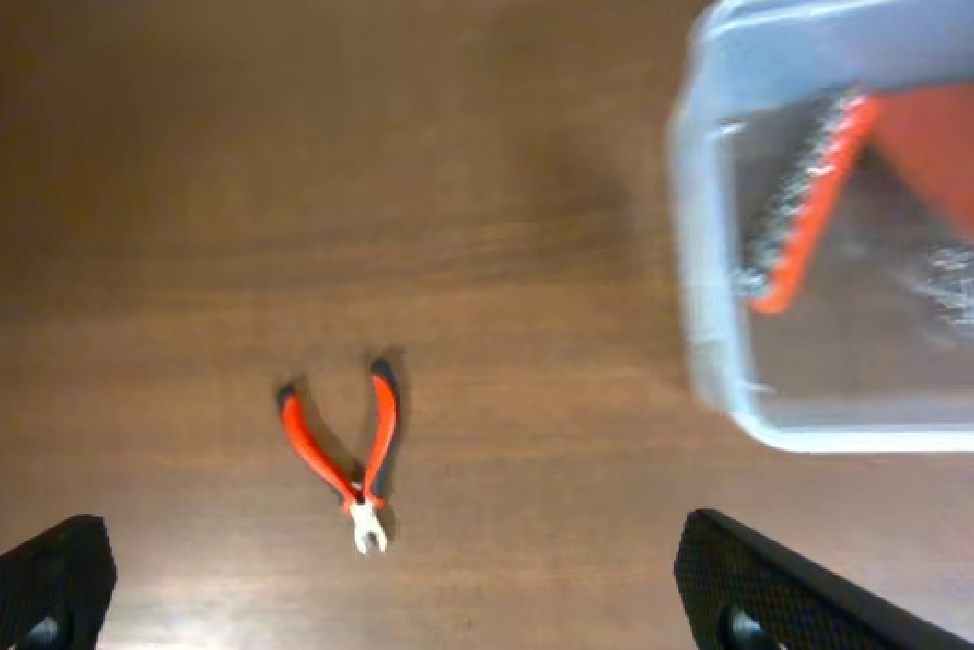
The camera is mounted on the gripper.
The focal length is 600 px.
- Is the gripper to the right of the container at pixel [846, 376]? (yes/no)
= No
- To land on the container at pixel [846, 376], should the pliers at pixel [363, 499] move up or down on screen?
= up
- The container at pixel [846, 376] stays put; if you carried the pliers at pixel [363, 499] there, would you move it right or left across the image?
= right
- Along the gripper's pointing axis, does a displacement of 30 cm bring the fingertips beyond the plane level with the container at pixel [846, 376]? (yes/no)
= Yes
